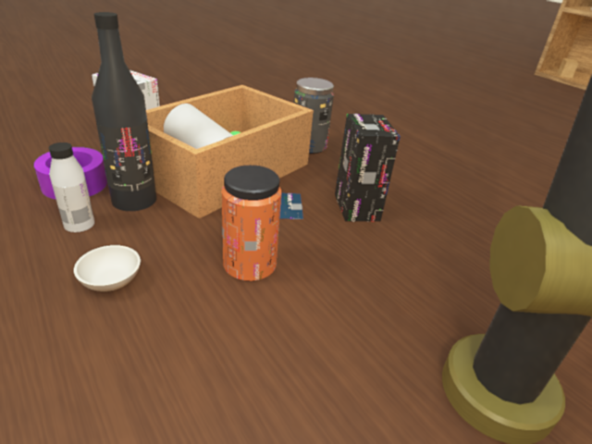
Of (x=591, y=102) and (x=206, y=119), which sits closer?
(x=591, y=102)

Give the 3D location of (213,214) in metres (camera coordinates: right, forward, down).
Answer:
(-0.143, 0.749, -0.014)

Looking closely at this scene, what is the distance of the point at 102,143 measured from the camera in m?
0.676

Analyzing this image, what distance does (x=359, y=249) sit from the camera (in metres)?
0.699

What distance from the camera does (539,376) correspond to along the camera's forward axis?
0.419 m

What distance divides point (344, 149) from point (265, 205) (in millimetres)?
269

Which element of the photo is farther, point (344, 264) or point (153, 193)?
point (153, 193)

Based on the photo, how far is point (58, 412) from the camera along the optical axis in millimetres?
436

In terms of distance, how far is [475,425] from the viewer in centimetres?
45.1

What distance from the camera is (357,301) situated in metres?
0.601

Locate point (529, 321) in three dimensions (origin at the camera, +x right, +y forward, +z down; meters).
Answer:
(0.213, 0.393, 0.091)

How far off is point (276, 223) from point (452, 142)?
27.47 inches

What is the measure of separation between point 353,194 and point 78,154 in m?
0.512

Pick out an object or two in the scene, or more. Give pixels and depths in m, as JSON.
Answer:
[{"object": "box", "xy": [365, 166], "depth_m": 0.702}, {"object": "jar", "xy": [251, 221], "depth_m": 0.552}, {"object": "bottle", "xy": [70, 189], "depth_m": 0.637}]

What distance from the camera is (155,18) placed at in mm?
2082

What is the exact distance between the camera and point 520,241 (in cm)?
37.6

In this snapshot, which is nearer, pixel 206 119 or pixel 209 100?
pixel 206 119

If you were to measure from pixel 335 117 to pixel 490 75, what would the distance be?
873 mm
